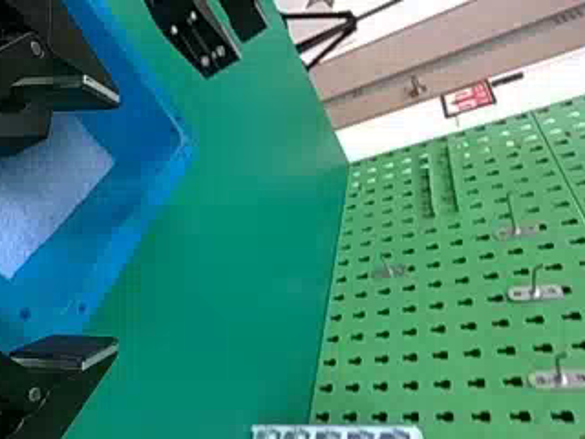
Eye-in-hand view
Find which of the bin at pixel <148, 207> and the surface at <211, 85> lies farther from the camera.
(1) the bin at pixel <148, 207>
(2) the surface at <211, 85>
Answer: 2
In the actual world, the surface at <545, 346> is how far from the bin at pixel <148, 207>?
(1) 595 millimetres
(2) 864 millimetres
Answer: 1
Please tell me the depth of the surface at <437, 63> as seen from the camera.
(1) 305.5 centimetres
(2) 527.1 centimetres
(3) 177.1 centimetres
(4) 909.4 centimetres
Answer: 3
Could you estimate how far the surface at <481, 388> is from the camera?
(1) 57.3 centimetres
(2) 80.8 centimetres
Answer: 1
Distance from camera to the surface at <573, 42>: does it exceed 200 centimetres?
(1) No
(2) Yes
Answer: 1
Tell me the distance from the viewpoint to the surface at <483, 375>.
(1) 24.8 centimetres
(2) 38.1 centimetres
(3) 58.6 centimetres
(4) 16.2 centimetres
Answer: 3
